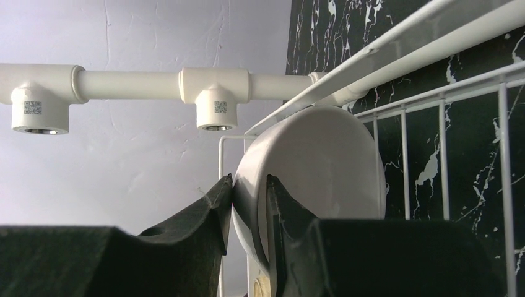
gripper lateral delta to the white bowl at [314, 150] (cm; positive means right):
+4
the white bowl at [314, 150] forward distance from tips along the gripper's pointing direction (cm):
3
